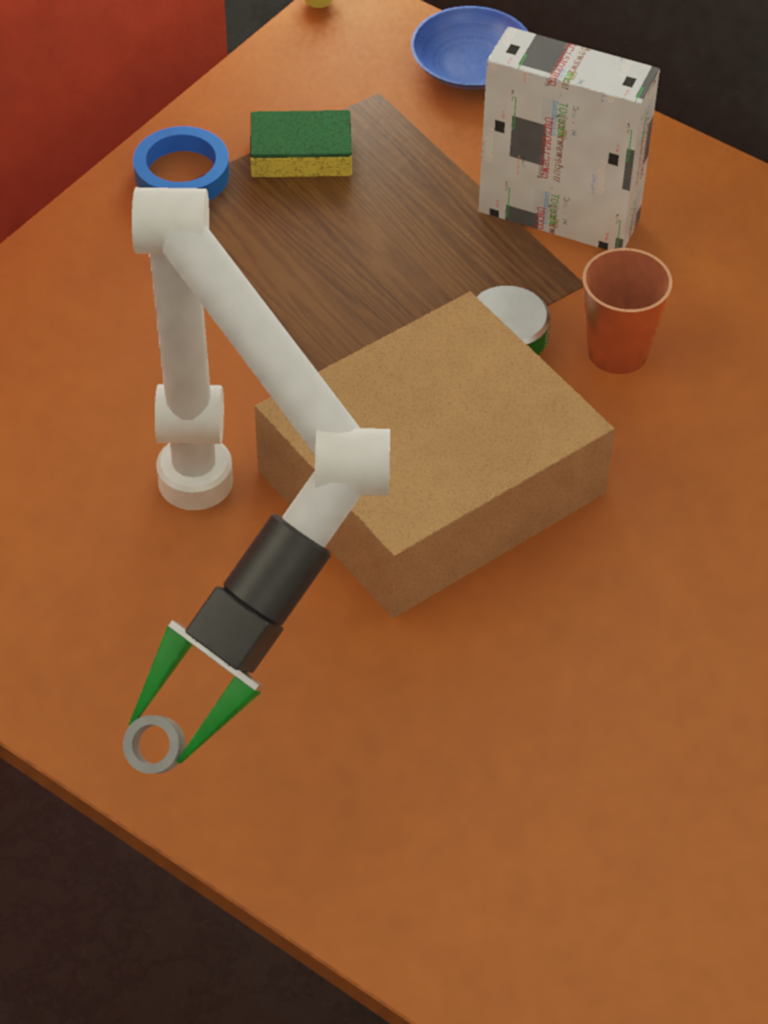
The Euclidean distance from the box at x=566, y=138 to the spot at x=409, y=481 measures 0.45 metres.
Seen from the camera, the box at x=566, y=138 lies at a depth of 2.26 metres.
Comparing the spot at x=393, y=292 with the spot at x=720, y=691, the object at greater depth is the spot at x=393, y=292.
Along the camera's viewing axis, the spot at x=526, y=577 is 2.08 metres out.
